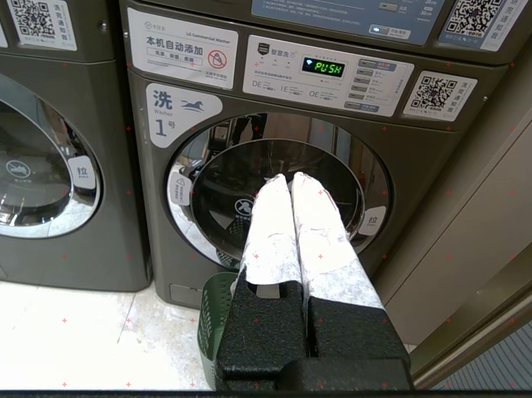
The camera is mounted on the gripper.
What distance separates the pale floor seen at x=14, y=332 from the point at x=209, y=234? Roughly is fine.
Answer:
74cm
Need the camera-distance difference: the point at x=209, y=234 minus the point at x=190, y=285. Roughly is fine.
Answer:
-19cm
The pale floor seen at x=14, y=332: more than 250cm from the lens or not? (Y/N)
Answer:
N
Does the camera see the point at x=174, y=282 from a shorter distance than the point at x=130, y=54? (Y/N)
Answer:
N
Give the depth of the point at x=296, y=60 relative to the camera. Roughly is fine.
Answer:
61cm
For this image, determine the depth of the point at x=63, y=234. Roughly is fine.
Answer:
101cm
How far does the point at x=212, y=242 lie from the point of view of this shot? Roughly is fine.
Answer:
98cm
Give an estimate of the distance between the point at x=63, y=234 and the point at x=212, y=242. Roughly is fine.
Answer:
44cm
